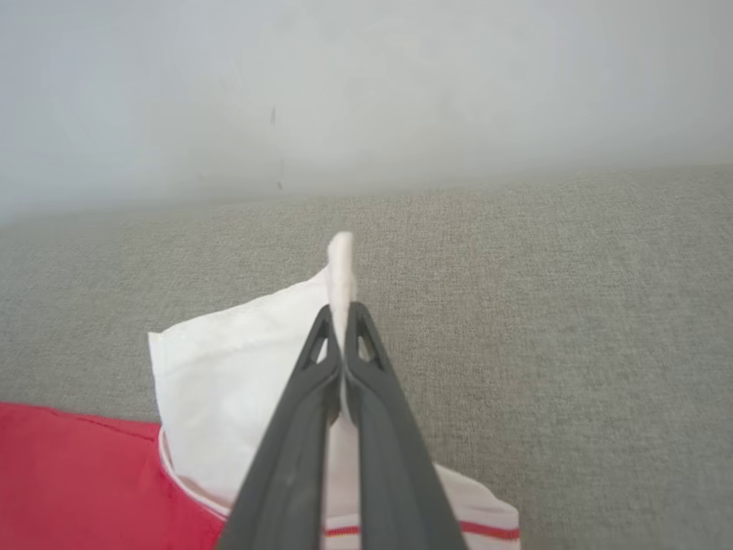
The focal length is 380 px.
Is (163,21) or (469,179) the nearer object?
(163,21)

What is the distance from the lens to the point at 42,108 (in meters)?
0.409

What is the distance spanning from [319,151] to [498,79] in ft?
0.614

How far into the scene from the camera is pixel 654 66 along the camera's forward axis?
0.319 metres

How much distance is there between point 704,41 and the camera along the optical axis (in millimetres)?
300

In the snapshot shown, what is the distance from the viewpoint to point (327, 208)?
0.301m

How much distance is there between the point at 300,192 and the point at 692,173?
14.42 inches

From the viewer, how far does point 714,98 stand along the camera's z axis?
12.99 inches

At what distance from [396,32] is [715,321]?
0.997ft

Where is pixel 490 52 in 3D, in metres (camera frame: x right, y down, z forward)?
(0.104, -0.186, 0.327)

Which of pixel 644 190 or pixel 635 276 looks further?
pixel 644 190

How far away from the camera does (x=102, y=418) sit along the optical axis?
20.0 cm

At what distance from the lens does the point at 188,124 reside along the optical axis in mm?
408

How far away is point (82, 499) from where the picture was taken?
0.171 metres

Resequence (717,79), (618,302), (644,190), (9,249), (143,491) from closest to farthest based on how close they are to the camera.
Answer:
(143,491)
(618,302)
(644,190)
(717,79)
(9,249)

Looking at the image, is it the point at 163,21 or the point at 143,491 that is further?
the point at 163,21

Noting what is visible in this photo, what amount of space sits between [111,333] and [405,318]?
0.198 meters

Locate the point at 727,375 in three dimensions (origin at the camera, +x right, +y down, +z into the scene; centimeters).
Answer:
(16.3, 4.5, 16.4)

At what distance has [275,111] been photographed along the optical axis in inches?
15.24

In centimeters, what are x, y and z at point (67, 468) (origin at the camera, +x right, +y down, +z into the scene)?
(-16.0, 10.3, 18.3)

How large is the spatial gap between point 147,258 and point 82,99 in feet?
0.779

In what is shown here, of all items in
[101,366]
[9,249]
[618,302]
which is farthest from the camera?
[9,249]

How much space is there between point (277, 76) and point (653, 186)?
0.321 metres
